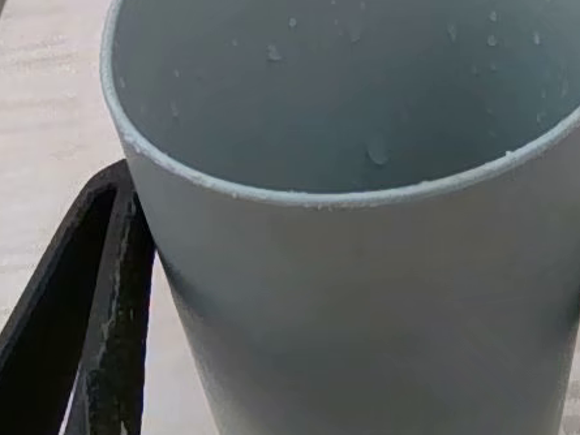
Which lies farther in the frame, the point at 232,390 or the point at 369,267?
the point at 232,390

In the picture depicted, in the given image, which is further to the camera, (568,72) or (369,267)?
(568,72)

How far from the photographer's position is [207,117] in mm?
131

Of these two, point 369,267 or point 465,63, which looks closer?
point 369,267

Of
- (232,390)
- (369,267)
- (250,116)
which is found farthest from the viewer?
(250,116)

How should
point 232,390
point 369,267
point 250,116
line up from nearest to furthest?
point 369,267, point 232,390, point 250,116

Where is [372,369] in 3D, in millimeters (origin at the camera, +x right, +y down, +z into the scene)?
(9, 17, 97)

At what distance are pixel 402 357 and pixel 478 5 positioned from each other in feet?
0.187

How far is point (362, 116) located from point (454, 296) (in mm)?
62

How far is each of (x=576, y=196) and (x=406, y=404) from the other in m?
0.032

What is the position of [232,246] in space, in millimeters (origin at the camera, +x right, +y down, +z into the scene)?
(-6, 3, 90)

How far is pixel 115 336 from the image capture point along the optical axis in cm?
9.5

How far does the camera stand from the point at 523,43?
12.2 centimetres

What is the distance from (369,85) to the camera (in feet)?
0.464

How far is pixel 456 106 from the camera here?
0.139m

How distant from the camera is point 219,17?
12.6 centimetres

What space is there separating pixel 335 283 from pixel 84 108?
0.273 meters

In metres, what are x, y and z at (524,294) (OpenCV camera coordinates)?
(0.026, 0.009, 0.095)

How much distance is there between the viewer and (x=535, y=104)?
0.412ft

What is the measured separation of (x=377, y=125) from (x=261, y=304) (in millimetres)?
60

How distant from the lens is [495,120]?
13.5 centimetres

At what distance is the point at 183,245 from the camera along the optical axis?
9.8 cm

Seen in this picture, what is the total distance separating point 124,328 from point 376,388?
0.030 metres
